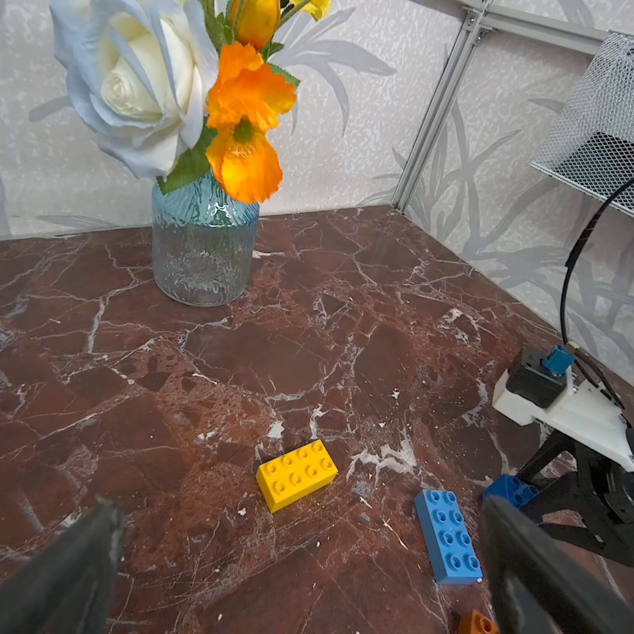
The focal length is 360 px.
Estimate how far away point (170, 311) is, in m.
0.43
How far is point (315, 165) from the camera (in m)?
0.72
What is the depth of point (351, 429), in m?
0.37
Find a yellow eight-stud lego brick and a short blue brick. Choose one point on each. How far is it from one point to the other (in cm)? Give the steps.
Yellow eight-stud lego brick: pixel (304, 469), depth ≈ 30.9 cm
Short blue brick: pixel (445, 531), depth ≈ 29.7 cm
Gap across the image ≈ 12.5 cm
Depth gap = 30.9 - 29.7 = 1.2 cm
Total distance = √(gap across the image² + depth gap²) = √(12.5² + 1.2²) = 12.6 cm
